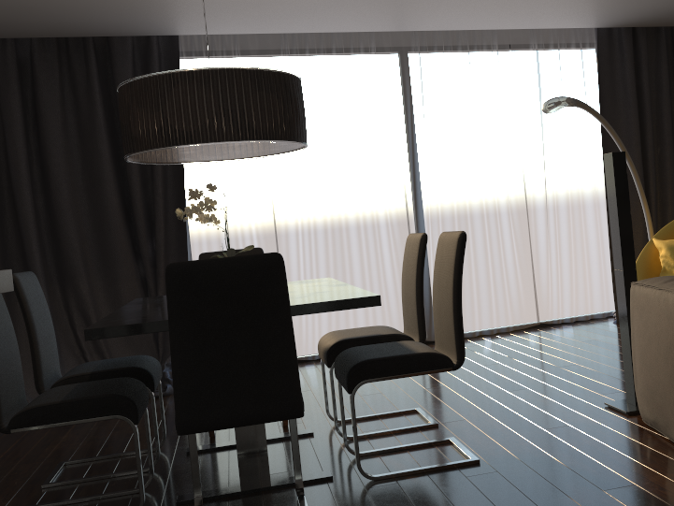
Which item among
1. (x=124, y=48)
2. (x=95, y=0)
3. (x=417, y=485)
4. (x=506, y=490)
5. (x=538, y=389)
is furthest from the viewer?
(x=124, y=48)

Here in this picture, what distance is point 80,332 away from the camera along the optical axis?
605cm

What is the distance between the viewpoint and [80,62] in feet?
19.9

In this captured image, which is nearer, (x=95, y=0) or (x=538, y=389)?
(x=538, y=389)

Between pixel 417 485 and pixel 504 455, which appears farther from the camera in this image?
pixel 504 455

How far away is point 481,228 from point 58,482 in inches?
161

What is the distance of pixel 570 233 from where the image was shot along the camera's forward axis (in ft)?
23.3

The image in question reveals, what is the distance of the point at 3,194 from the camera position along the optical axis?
5.99 metres

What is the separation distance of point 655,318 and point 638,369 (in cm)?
36

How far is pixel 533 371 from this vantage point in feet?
17.0

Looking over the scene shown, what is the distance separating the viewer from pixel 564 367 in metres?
5.20

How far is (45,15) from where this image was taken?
5.24 m

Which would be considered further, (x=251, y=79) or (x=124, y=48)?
(x=124, y=48)

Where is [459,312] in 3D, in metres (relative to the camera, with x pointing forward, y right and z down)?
(3.37, 0.51, 0.25)

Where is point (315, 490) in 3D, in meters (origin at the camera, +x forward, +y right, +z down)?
(3.31, -0.08, 0.94)

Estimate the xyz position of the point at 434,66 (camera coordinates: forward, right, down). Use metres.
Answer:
(6.88, 0.82, -1.57)

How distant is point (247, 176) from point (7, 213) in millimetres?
1686

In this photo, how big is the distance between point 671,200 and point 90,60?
485cm

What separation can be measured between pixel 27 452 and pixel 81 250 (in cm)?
181

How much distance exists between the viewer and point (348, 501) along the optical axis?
3122 mm

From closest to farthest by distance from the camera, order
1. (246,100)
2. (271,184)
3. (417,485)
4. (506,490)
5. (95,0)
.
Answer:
(506,490), (417,485), (246,100), (95,0), (271,184)

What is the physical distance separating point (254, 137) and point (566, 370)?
271 centimetres

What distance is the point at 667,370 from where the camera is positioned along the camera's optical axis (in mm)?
3112
